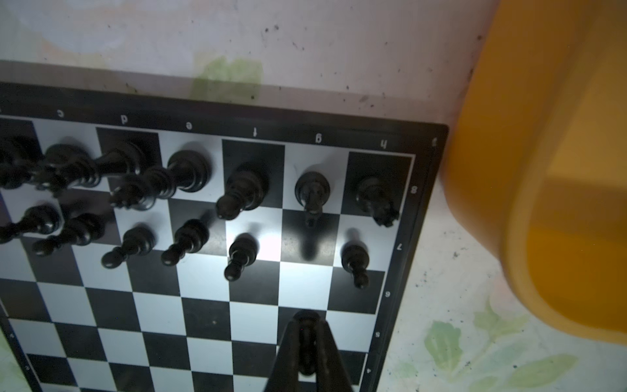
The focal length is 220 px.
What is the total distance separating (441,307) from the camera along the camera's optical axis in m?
0.159

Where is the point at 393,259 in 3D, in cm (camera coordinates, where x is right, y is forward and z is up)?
(5.0, 12.8, -2.9)

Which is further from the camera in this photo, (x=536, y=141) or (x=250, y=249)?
(x=250, y=249)

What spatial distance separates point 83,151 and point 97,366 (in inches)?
6.20

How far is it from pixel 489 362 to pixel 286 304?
173 millimetres

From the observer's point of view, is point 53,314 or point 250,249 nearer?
point 250,249

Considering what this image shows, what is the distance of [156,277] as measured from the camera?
0.138m

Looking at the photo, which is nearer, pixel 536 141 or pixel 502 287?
pixel 536 141

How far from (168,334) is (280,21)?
19.4 cm

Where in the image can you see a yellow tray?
(543, 170)

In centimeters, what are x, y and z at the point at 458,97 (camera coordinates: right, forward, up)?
(7.8, 11.4, 5.3)

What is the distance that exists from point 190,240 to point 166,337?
0.280 ft

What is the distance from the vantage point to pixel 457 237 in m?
0.140

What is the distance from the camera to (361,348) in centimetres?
15.2

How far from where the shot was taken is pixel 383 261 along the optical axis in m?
0.129

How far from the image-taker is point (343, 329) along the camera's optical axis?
147 mm

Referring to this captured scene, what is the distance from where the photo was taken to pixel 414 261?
147 millimetres

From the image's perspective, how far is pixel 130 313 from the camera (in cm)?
14.9
